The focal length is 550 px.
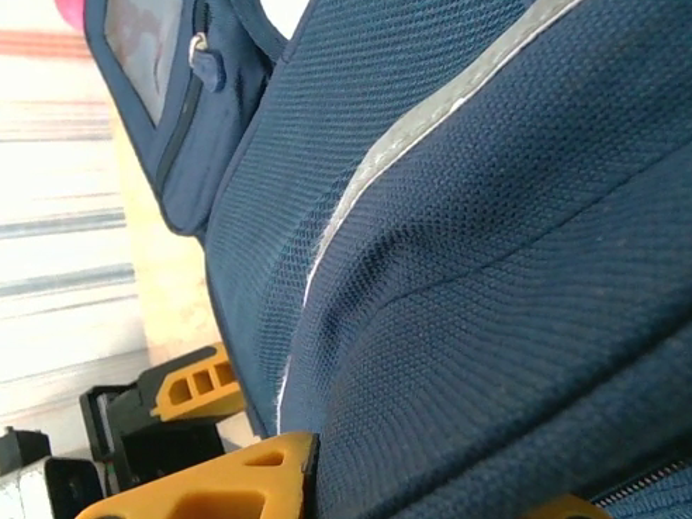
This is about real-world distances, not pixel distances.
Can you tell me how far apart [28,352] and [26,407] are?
6.6 cm

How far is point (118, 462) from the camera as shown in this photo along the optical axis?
239 millimetres

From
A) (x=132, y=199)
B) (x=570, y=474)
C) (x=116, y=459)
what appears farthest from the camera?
(x=132, y=199)

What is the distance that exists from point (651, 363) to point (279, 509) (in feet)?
0.146

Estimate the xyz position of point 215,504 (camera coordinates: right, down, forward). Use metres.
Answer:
(-0.017, 0.032, 0.072)

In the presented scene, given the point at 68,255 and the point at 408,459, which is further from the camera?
the point at 68,255

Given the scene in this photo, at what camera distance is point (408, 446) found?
6.7cm

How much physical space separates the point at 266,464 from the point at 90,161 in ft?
2.387

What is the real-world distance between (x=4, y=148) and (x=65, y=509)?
24.02 inches

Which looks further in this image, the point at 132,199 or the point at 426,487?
the point at 132,199

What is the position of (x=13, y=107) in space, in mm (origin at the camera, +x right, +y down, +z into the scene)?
(-405, -185, 663)

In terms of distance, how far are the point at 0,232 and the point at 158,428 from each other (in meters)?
0.540

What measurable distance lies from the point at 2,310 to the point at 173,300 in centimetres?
24.6

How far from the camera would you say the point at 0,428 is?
0.645m

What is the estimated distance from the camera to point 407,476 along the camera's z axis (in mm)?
62

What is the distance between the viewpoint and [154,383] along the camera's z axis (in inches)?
9.61

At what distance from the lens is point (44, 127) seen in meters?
0.683

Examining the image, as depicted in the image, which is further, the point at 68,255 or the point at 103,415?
the point at 68,255

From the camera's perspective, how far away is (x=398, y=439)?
0.228 feet

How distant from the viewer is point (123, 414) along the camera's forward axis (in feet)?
0.806

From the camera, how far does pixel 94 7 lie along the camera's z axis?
1.088 feet

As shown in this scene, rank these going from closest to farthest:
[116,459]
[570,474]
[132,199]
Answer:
1. [570,474]
2. [116,459]
3. [132,199]

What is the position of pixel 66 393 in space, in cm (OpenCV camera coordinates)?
(-35.1, 16.8, 68.9)
